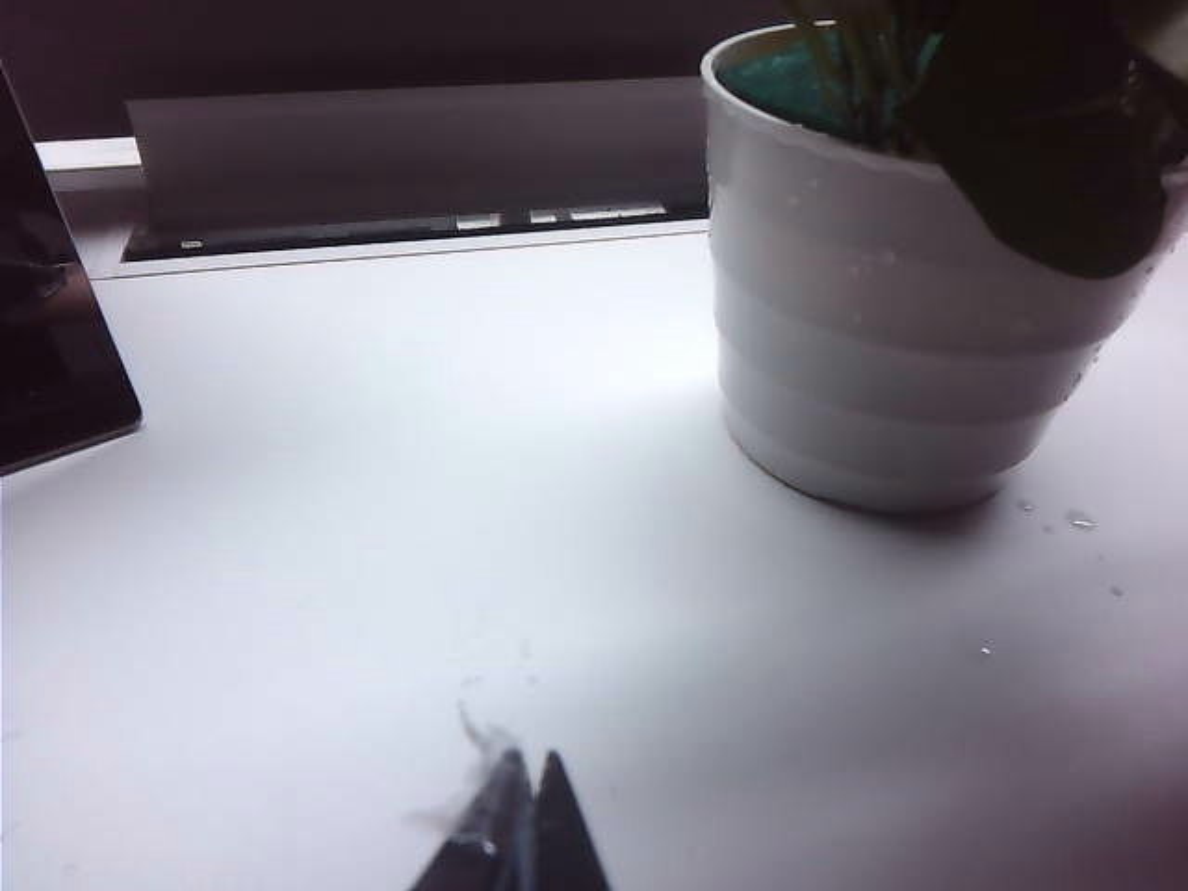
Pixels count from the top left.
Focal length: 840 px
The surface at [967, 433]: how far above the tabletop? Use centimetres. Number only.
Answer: 4.3
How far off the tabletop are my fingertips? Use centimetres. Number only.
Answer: 11.4
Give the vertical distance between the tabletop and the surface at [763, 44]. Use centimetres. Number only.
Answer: 13.6
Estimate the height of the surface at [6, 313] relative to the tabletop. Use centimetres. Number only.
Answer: 5.4
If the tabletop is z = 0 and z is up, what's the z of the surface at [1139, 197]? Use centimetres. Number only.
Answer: 14.5
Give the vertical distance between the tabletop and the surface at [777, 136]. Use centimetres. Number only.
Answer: 12.8
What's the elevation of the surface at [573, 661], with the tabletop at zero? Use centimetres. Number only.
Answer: 0.0
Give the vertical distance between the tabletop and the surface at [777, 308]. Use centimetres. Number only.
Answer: 7.6
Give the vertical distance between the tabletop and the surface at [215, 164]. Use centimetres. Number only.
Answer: 2.1
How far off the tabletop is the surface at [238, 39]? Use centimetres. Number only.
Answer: 8.1
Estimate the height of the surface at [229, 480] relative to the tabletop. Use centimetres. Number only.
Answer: 0.0
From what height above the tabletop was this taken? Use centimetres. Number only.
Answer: 20.3
